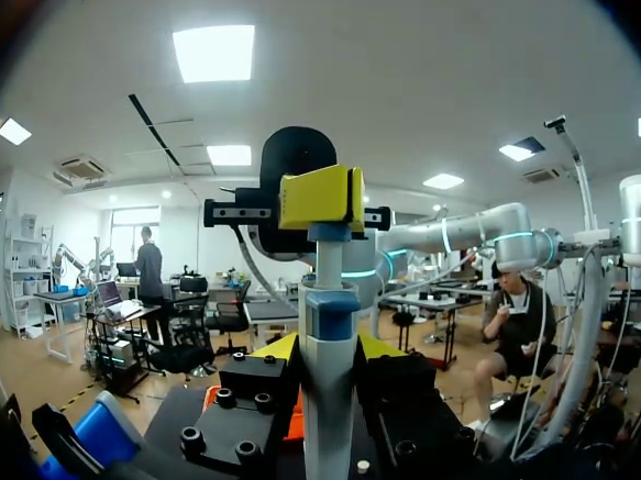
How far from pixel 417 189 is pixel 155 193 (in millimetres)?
5374

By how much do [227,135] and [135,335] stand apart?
2.52 meters

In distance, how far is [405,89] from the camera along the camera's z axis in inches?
67.32

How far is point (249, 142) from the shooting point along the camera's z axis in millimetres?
2677

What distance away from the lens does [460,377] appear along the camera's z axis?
1.69m

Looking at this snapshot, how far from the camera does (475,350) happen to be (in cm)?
222.2

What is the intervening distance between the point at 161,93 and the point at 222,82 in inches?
24.05

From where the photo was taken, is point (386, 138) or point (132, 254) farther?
point (132, 254)

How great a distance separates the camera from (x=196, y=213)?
4.80 metres

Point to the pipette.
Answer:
[329, 422]

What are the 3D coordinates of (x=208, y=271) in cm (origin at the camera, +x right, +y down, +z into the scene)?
(-245.0, 68.0, 465.4)

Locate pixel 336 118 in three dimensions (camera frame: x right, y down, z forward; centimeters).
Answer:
(17.1, -132.0, 227.4)

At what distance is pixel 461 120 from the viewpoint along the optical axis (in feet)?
6.60

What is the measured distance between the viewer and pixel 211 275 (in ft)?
15.28

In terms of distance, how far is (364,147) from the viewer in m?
2.96

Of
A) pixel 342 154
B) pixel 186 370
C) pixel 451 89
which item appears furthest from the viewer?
pixel 342 154

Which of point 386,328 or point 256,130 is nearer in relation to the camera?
point 256,130

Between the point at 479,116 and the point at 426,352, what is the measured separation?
2930 millimetres
